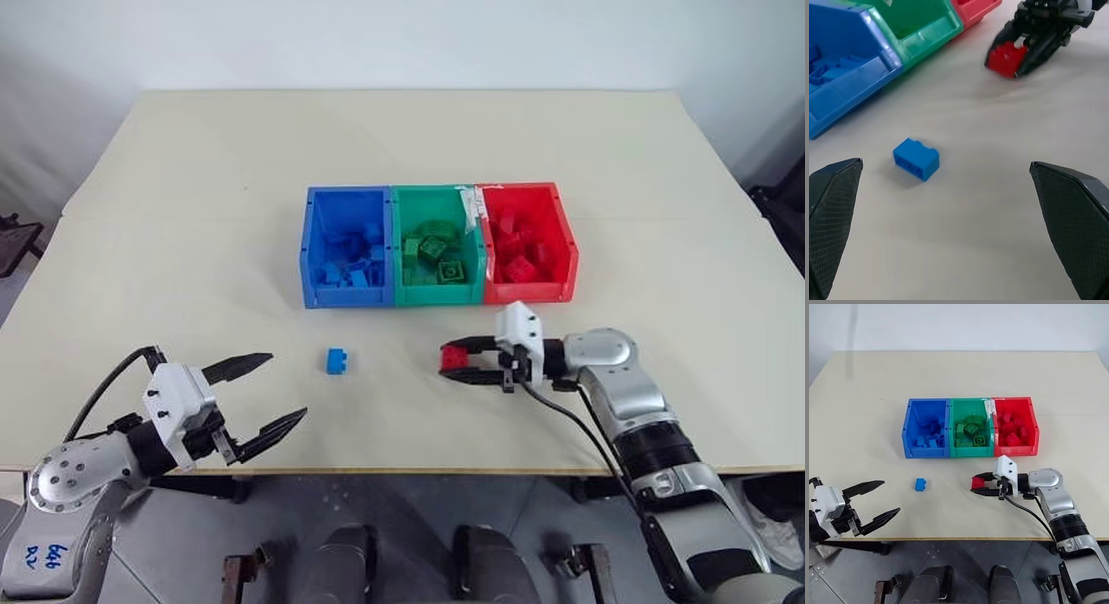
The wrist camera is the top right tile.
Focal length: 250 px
The blue block at column 917, row 159 — how long is it? No need to be exact.
Answer:
about 4 centimetres
In this image, is the blue block at column 917, row 159 narrower than 6 centimetres?
Answer:
yes
Please tell me the depth of the blue block at column 917, row 159 as seen from the camera. No need to be exact.
Answer:
about 19 centimetres
